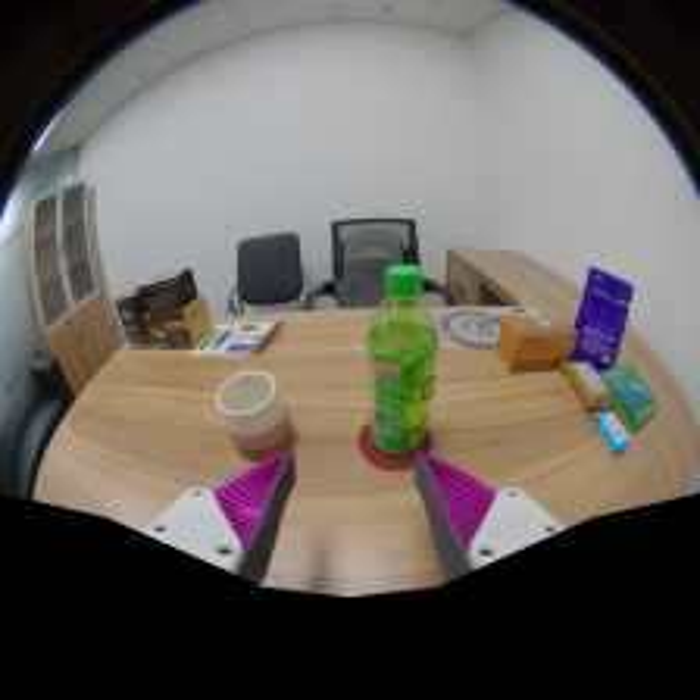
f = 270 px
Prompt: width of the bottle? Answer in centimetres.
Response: 5.5

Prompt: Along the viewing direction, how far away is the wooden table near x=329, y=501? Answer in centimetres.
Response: 24.8

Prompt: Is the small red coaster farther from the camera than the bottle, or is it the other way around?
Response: small red coaster

